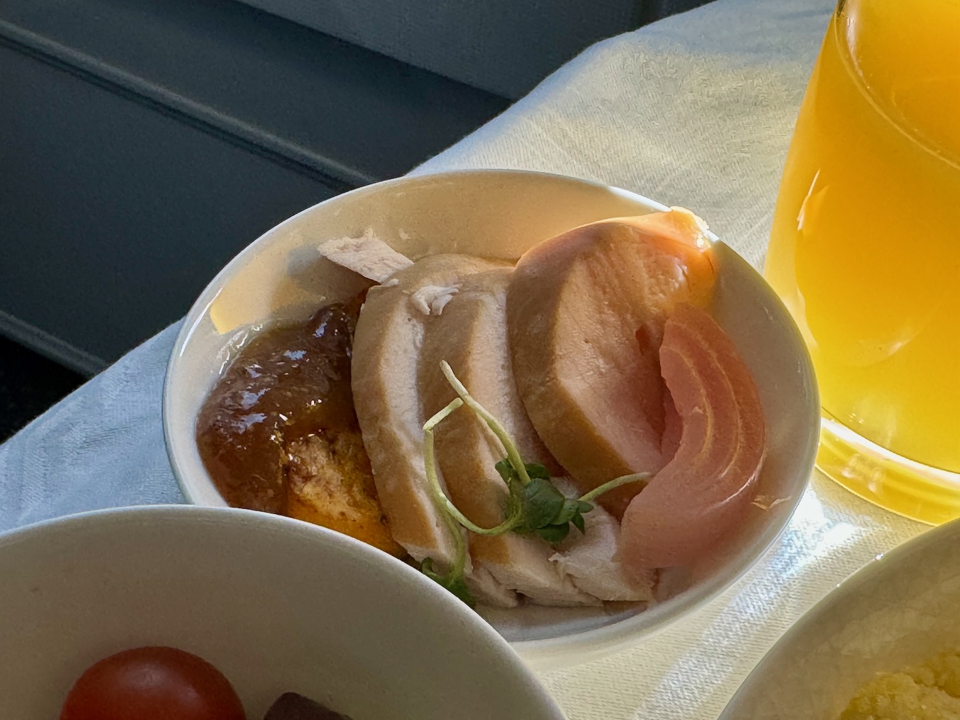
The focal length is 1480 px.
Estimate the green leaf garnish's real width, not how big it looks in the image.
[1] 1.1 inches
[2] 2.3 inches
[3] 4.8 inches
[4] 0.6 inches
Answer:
[1]
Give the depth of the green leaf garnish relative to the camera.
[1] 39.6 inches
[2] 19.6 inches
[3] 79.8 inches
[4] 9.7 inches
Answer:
[4]
